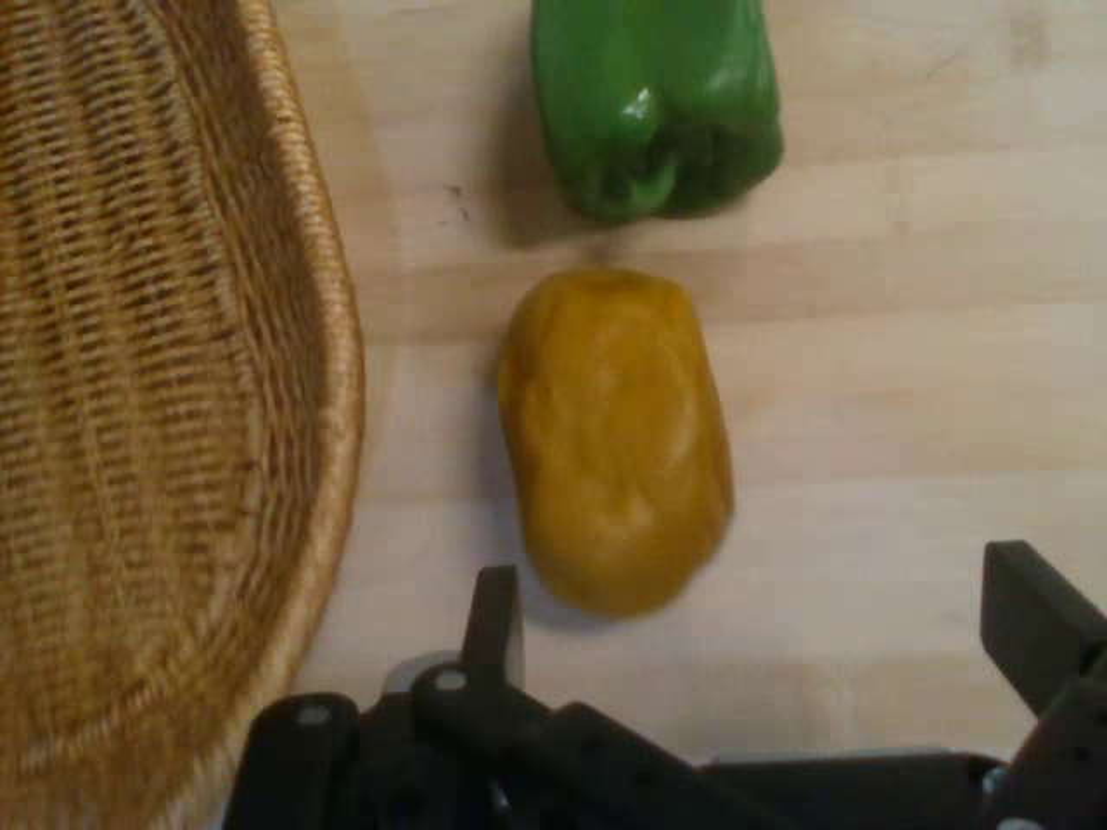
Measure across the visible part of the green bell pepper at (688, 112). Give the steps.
Physical size ≈ 6.4 cm
Edge pixels: (540, 112), (780, 112)
Size in the image = 780 − 540 = 240 px
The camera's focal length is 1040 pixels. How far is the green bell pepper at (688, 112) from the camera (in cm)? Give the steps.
Depth = focal length × physical size / size in the image = 1040 × 6.4 / 240 = 27.7 cm
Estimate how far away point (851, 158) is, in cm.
31.9
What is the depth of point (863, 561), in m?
0.297
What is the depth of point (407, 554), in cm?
30.5
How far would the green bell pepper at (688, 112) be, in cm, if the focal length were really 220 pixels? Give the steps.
Depth = focal length × physical size / size in the image = 220 × 6.4 / 240 = 5.9 cm
